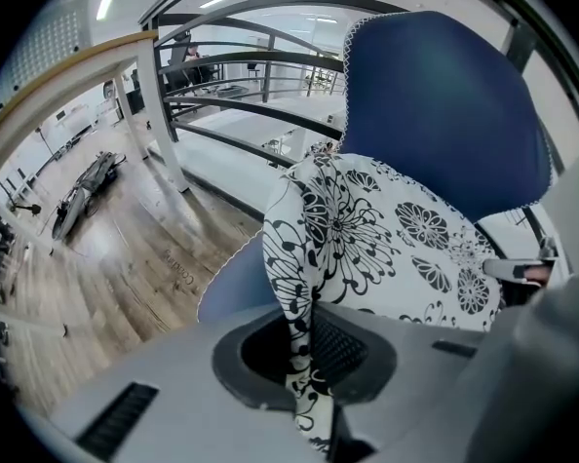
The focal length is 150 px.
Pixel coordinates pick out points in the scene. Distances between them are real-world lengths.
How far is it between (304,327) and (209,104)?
79.4cm

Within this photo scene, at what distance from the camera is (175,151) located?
76.2 centimetres

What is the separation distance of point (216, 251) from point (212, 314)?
504 millimetres

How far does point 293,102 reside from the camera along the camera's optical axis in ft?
5.47

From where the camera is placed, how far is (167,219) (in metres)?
0.61

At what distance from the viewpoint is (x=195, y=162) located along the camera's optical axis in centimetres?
71.1

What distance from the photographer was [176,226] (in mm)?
599

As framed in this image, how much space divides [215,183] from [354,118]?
63.9 centimetres

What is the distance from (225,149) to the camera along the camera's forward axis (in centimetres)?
78.6

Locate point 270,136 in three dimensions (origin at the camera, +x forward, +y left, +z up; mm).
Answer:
(1463, 220, 1051)

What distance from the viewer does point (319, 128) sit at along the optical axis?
1.231ft

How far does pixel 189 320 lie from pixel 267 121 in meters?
1.72

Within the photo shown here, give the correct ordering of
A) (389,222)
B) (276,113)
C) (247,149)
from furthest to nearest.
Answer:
1. (247,149)
2. (276,113)
3. (389,222)

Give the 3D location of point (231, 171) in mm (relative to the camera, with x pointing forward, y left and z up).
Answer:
(692, 297, 306)

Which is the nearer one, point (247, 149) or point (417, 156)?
point (417, 156)

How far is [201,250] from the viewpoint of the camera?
56.0cm

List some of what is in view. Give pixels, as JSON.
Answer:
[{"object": "railing", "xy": [237, 83]}]

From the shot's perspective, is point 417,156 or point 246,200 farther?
point 246,200
